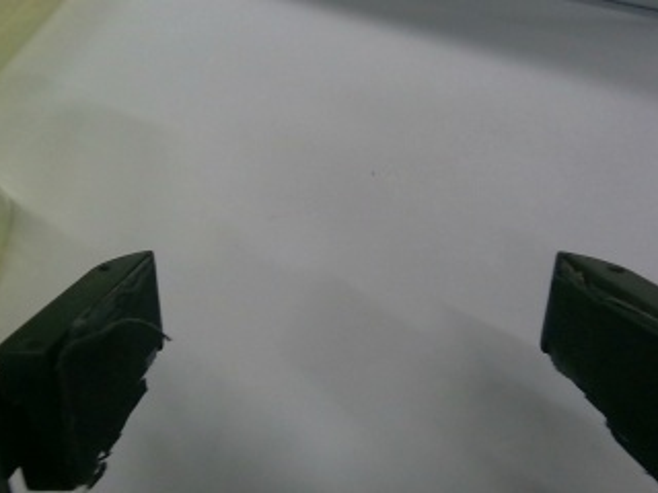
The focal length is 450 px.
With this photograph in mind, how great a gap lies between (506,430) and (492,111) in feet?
0.34

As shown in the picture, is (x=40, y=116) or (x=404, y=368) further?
(x=40, y=116)

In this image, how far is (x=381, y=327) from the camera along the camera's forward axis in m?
0.13

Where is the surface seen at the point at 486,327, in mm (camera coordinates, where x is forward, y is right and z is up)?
(127, 44, -23)

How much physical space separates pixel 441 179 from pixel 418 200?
0.01m

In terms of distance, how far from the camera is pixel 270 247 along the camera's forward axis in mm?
147

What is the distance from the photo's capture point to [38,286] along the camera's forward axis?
0.15 m

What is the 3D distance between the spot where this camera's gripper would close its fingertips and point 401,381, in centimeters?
3.5

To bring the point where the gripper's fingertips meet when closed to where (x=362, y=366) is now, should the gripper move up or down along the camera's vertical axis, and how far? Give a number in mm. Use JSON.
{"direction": "down", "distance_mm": 26}

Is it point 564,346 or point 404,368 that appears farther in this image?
point 404,368

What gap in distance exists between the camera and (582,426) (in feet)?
0.38

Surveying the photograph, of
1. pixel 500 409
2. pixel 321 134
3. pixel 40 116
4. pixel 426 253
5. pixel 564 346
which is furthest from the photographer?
pixel 40 116

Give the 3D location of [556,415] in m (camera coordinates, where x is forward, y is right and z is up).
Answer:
(0.116, 0.058, -0.043)

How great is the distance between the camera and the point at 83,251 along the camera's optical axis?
0.16m

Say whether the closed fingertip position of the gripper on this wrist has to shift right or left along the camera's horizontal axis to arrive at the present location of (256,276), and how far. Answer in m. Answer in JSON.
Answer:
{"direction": "left", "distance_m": 0.028}

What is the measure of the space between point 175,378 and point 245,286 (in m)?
0.04

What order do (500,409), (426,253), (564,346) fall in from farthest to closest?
1. (426,253)
2. (500,409)
3. (564,346)

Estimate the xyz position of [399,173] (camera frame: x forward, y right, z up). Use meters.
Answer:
(0.152, 0.024, 0.025)

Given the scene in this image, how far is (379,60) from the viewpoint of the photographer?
0.17 m

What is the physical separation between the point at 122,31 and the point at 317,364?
183 mm

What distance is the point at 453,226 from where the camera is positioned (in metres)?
0.14

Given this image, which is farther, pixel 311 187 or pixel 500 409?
pixel 311 187

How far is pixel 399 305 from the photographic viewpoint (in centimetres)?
13.3

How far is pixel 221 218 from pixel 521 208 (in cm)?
9.8

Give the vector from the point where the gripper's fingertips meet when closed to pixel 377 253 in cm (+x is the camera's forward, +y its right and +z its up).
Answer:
(2.8, 1.1, 0.6)

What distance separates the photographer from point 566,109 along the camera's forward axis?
0.507 ft

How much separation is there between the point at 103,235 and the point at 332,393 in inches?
3.92
